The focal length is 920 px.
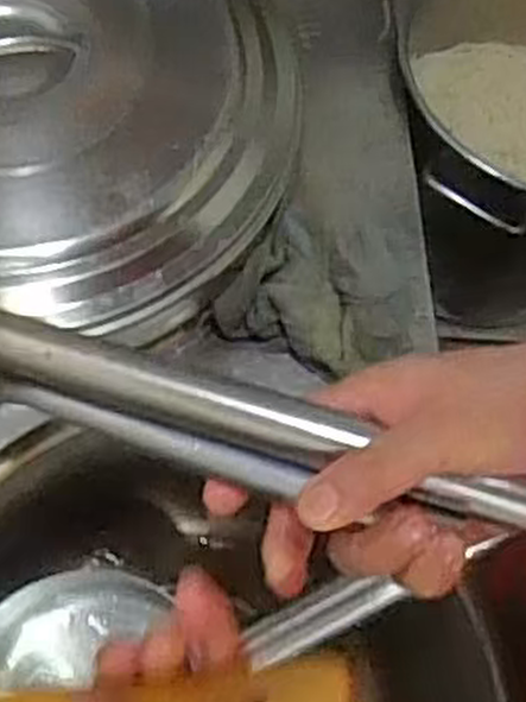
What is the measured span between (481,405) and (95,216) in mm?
362

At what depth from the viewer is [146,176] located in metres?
0.66

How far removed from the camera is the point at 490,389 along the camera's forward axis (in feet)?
1.25

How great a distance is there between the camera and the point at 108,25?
0.82 metres

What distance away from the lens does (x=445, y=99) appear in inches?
37.90

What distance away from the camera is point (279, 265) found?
28.38 inches

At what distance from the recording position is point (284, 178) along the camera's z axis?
720 millimetres

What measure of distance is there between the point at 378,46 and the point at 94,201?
14.99 inches

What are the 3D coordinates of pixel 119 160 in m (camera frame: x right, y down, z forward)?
(-0.106, -0.141, 0.663)

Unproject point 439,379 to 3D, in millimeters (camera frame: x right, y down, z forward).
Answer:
(70, 8, 386)

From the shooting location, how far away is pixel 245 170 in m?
0.69

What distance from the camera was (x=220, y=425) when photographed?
0.40 meters

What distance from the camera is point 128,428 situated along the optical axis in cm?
41.5

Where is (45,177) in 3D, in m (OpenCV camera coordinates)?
(-0.158, -0.126, 0.651)

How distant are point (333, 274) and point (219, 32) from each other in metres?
0.30
